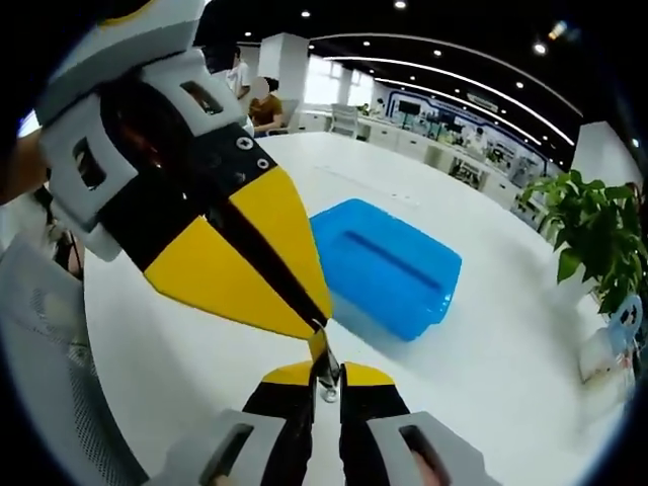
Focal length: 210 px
| depth of the spot at pixel (x=156, y=360) | 0.130 metres |
| the spot at pixel (x=326, y=77) to the spot at pixel (x=506, y=232) straight line | 5.225 metres |
| the spot at pixel (x=506, y=232) distance from lens | 0.474 metres |
| z offset the spot at pixel (x=307, y=124) from the spot at pixel (x=338, y=145) | 2.178 metres |
| more remote of the spot at pixel (x=163, y=375) and the spot at pixel (x=326, y=77) | the spot at pixel (x=326, y=77) |
| the spot at pixel (x=473, y=311) depth estimate | 0.234 metres |
| distance from the spot at pixel (x=307, y=124) to the spot at pixel (x=338, y=145) | 2.776 metres |
| the spot at pixel (x=156, y=360) / the spot at pixel (x=163, y=375) distance | 0.017 metres |
